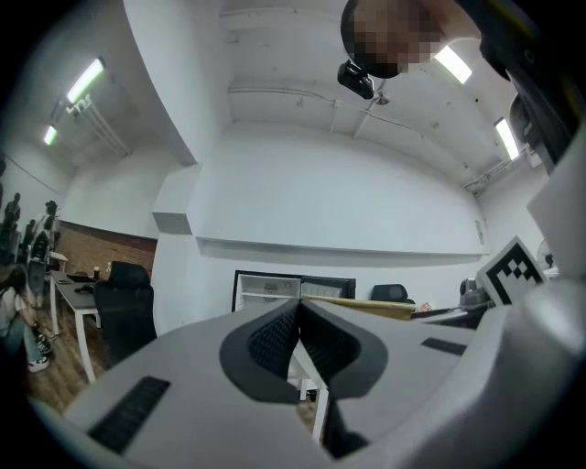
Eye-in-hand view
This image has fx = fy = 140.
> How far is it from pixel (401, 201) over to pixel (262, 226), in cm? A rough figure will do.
166
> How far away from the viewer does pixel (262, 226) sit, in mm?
1160
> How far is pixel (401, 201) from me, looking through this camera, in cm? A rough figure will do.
144
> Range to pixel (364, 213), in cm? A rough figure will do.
131
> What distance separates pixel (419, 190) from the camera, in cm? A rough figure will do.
156
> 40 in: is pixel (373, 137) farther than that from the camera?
yes
